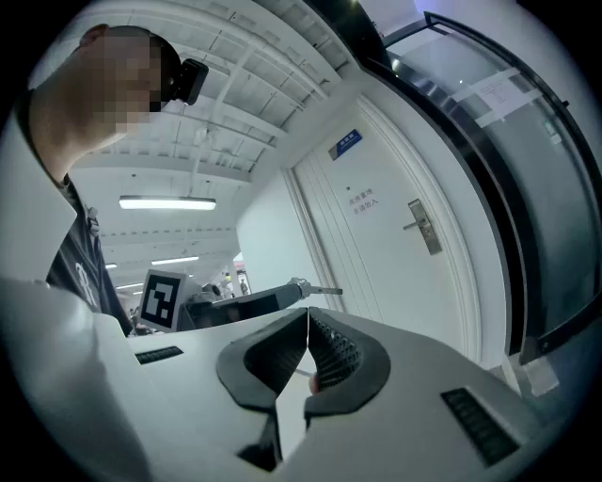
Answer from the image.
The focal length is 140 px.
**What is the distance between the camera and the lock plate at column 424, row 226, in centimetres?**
66.3cm

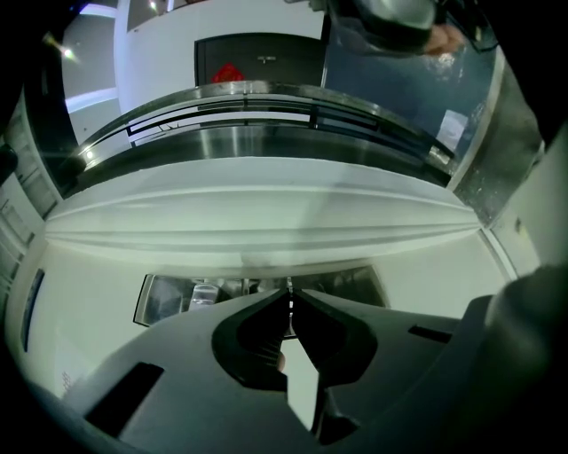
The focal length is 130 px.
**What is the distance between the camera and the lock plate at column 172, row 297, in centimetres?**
12.0cm

